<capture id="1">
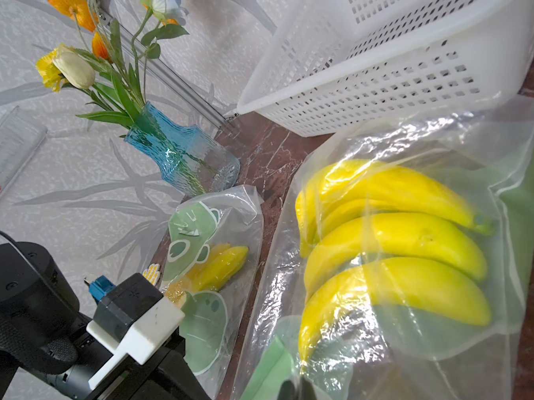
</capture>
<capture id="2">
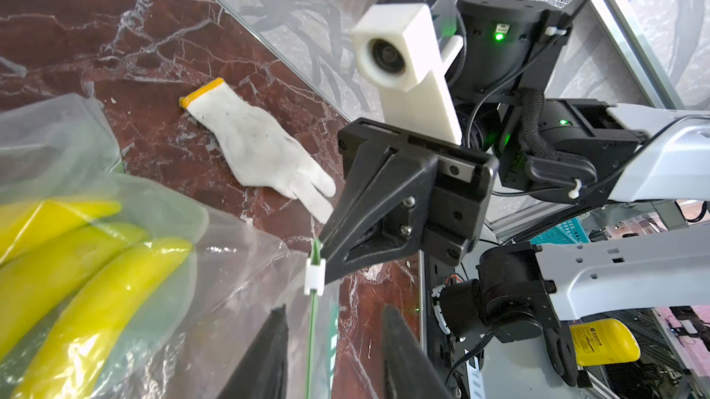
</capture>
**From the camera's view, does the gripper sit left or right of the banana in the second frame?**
right

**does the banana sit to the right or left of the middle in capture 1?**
right

